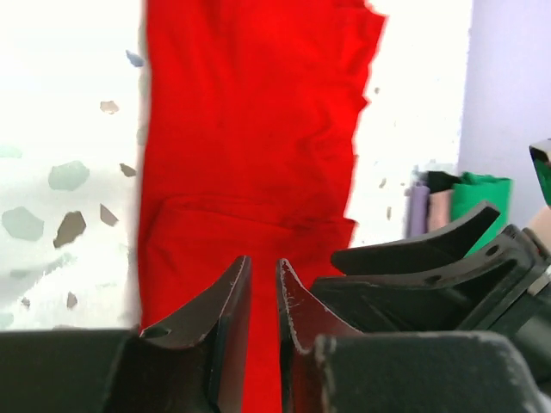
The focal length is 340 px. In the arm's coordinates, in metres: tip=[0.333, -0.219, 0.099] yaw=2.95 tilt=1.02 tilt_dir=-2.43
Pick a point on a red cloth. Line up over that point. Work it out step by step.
Red cloth: pixel (259, 81)
Going straight down, the gripper lands at: (167, 237)
Error right in the image ≈ 0.073 m
Error up in the image ≈ 0.107 m
Image right, in the arm's axes = (cos(yaw), sin(yaw)) = (cos(2.95), sin(2.95)) = (-0.982, 0.190)
Image up, in the arm's axes = (-sin(yaw), cos(yaw)) = (-0.190, -0.982)
Move = error right · image right + error up · image up = 0.073 · (-0.982, 0.190) + 0.107 · (-0.190, -0.982) = (-0.092, -0.091) m
Target = tip + move = (0.333, -0.219) + (-0.092, -0.091) = (0.241, -0.310) m
Distance to move = √((-0.092)² + (-0.091)²) = 0.129 m
Lined up before the move (within 0.02 m)? 0.129 ≥ 0.02, so no
